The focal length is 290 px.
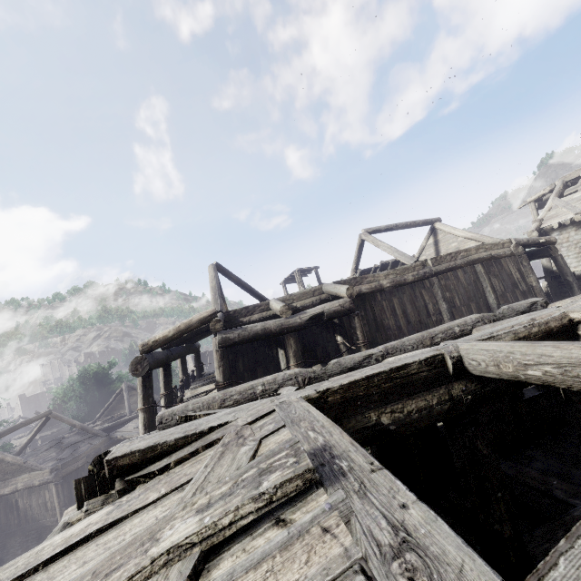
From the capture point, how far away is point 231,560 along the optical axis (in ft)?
4.55

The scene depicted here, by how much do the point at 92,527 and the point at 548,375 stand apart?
13.7 feet

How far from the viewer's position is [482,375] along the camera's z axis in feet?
11.8

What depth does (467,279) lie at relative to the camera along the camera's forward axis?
12992 mm

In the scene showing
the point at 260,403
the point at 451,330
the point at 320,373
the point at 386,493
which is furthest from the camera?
the point at 451,330

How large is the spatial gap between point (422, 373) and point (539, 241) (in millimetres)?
14615

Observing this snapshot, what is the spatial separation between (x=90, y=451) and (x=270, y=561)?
88.3ft

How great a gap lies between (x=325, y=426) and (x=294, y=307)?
9.15 meters

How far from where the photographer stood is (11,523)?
18141mm

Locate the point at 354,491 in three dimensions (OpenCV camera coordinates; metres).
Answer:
(0.33, 1.05, 1.51)

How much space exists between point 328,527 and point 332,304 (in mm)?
8368

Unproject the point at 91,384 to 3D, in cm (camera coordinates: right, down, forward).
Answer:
(-2742, 1293, 3997)

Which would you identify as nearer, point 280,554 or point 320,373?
point 280,554

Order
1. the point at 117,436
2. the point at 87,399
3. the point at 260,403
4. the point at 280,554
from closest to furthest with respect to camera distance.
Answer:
the point at 280,554
the point at 260,403
the point at 117,436
the point at 87,399

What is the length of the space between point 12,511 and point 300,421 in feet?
87.7

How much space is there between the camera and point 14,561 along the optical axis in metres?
2.41

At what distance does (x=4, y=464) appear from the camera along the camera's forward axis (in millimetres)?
18719

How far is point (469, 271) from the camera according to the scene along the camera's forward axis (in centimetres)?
1308

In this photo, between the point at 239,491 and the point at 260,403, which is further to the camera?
the point at 260,403

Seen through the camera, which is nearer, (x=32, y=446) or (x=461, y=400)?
(x=461, y=400)

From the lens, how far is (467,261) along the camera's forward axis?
13055mm

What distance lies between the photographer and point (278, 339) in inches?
443

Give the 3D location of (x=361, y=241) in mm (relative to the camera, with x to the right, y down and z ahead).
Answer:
(4446, -3030, 18125)
